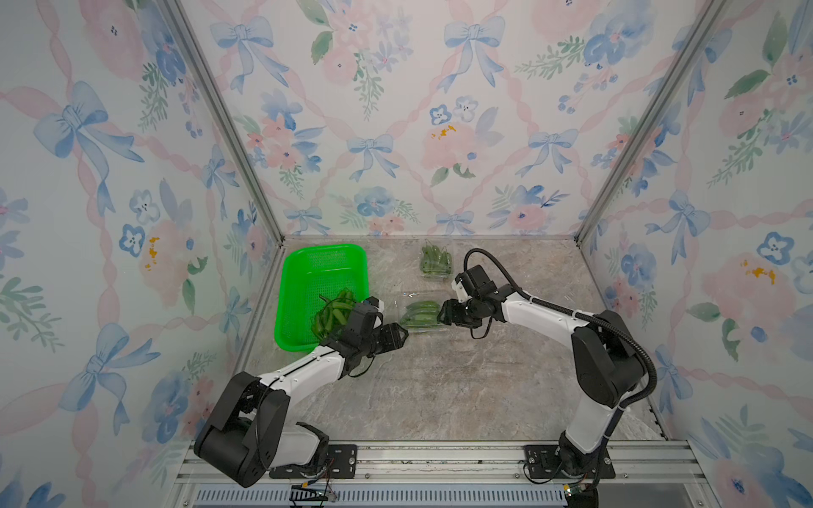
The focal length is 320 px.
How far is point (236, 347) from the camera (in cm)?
98.9
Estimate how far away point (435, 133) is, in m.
0.954
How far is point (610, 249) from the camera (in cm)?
109.7
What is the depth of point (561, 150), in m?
0.987
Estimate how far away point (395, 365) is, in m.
0.913
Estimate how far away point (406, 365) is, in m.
0.912
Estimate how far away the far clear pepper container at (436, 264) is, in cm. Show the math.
Endpoints: (418, 260), (454, 267)
Actual size: about 12.8 cm
Apparent size = sqrt((454 - 418)^2 + (267 - 260)^2) = 37 px
Distance = focal length * actual size / apparent size = 320 * 12.8 / 37 = 110.7 cm
